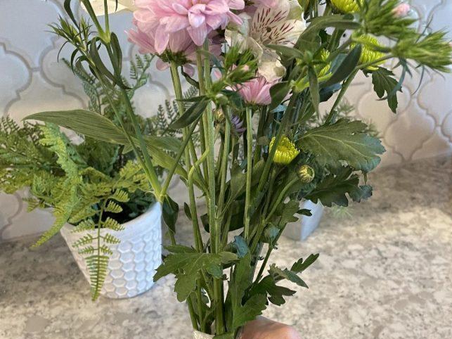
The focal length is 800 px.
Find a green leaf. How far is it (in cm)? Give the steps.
Pixel: (84, 124)
Endpoints: (29, 114), (126, 137)
Size in pixels = √((126 − 29)² + (137 − 114)²) = 100 px
True size ≈ 7.7 cm
Distance from the camera = focal length × true size / size in pixels = 800 × 7.7 / 100 = 61.6 cm
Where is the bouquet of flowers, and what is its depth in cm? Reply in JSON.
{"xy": [248, 99], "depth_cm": 53.7}
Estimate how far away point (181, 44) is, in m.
0.521
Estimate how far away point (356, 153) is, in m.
0.565
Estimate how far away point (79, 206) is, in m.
0.878
